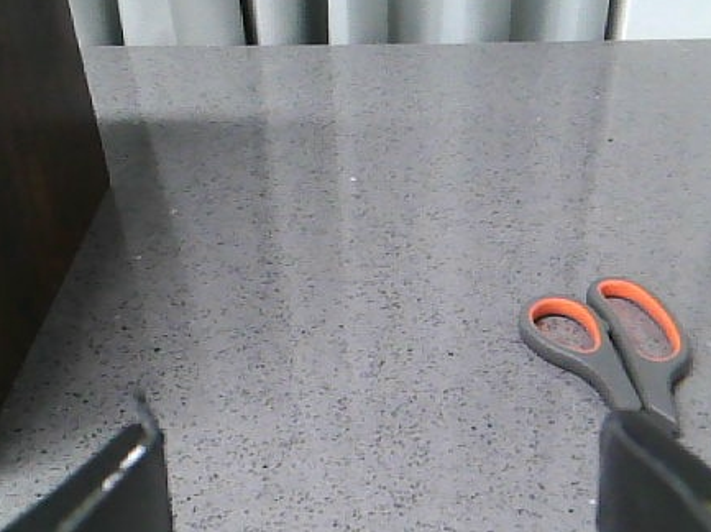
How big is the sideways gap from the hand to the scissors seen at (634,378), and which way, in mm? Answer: Looks like 118 mm to the right.
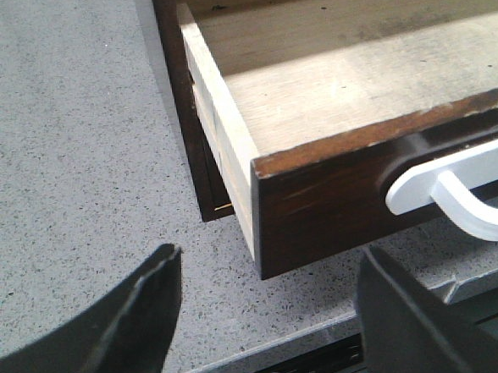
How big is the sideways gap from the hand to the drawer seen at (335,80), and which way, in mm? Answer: Looks like 47 mm to the right.
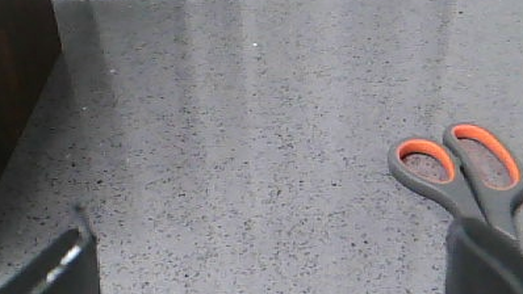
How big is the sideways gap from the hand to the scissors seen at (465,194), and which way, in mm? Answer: Looks like 115 mm to the right.
